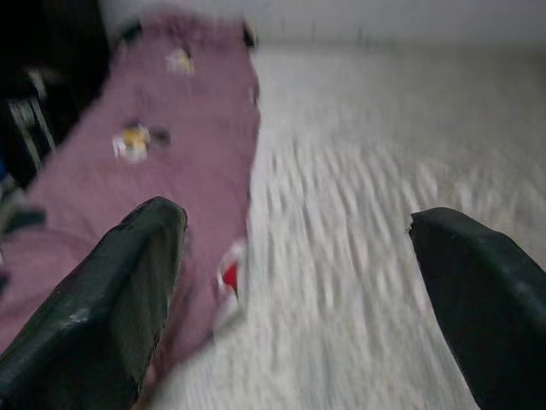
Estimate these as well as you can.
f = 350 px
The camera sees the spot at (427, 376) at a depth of 436 millimeters.
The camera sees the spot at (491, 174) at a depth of 760 millimeters.
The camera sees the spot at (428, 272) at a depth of 93 millimeters.
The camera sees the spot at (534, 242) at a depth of 609 millimeters.
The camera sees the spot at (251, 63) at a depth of 1145 millimeters.
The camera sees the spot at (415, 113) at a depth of 970 millimeters.
